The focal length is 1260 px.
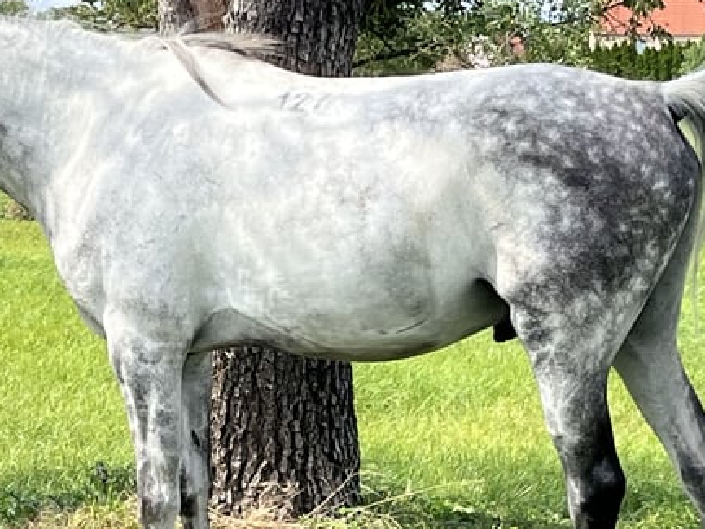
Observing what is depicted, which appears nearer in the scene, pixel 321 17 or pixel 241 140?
pixel 241 140

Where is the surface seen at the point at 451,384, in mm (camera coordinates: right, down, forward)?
(680, 827, 8609)

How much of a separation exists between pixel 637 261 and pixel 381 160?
2.54ft

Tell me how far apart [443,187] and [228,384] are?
211 cm

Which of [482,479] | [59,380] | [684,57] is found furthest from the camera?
[684,57]

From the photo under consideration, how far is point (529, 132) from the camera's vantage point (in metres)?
3.55

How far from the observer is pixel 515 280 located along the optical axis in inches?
139

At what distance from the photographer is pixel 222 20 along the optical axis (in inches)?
216

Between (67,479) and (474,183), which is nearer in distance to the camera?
(474,183)

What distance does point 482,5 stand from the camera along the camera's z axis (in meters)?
15.8

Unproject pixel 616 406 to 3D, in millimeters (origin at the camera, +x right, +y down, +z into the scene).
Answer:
(1666, 897, 7975)

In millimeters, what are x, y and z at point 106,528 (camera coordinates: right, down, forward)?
(-1020, 1094, 5127)

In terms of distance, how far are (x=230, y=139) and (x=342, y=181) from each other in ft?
1.31

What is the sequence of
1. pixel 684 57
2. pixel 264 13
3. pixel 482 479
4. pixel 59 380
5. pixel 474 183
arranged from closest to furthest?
pixel 474 183, pixel 264 13, pixel 482 479, pixel 59 380, pixel 684 57

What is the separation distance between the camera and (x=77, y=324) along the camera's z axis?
10.4 m

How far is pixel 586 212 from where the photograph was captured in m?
3.50

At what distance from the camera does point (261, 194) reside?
3710mm

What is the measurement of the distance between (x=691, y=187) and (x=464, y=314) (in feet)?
2.41

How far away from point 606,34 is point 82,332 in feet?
32.3

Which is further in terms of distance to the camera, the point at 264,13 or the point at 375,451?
the point at 375,451

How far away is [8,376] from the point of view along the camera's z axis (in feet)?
27.5

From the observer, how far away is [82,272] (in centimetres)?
383

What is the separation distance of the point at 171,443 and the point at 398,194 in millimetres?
1029
